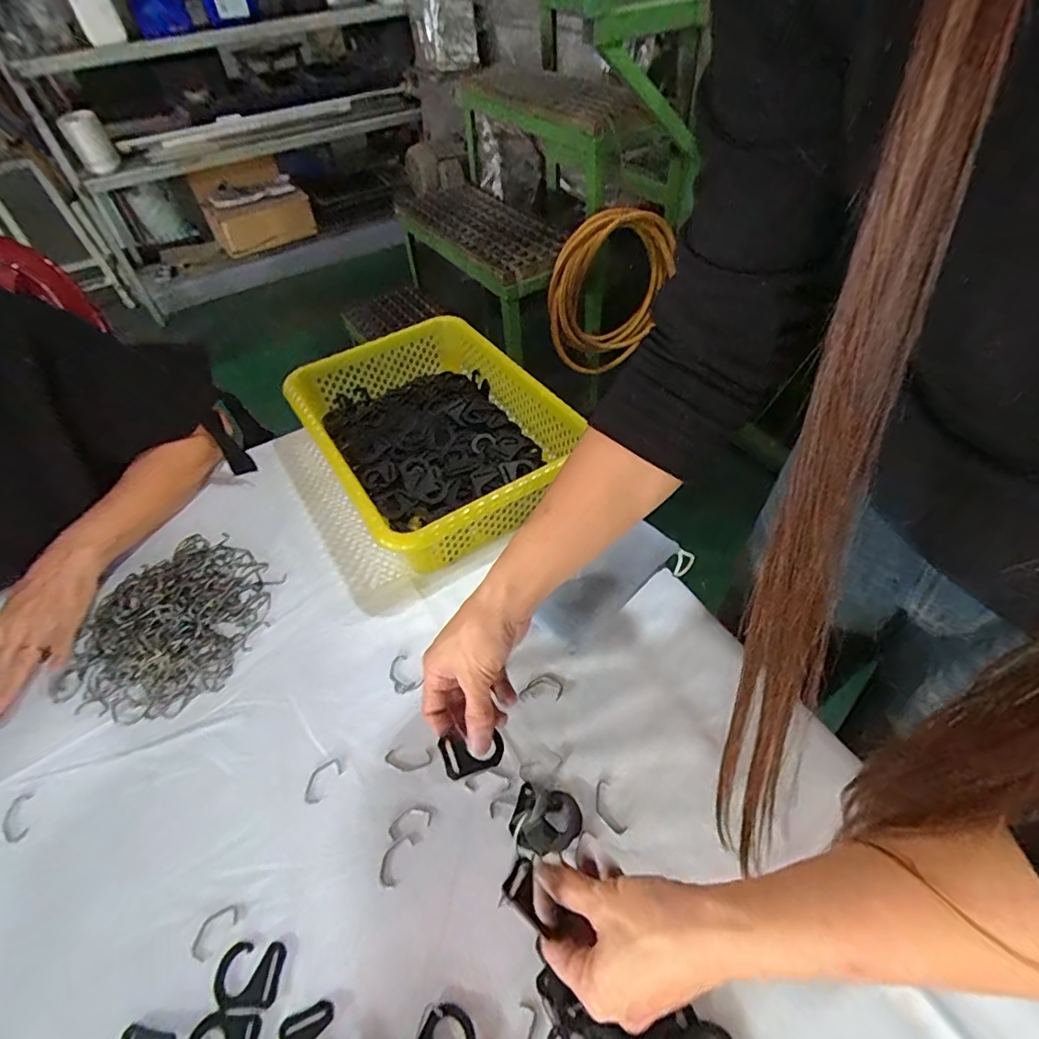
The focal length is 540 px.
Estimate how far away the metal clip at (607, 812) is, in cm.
41.4
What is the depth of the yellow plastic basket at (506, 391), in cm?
65.4
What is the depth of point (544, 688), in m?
0.48
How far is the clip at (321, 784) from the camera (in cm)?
44.3
